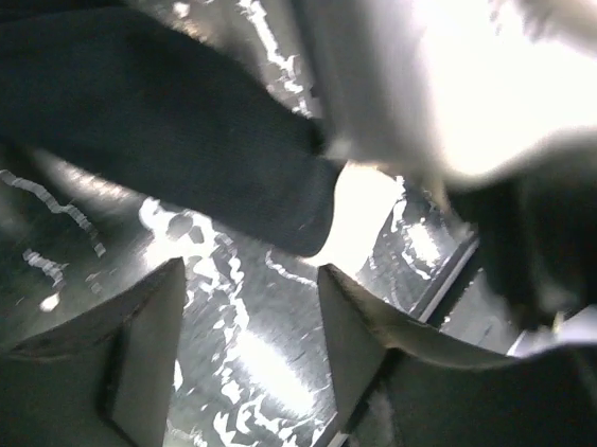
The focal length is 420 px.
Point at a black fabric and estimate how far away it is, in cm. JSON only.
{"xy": [35, 59], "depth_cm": 14.7}
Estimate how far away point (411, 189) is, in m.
0.291
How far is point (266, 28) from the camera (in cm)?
20.5
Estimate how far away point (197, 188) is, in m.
0.190
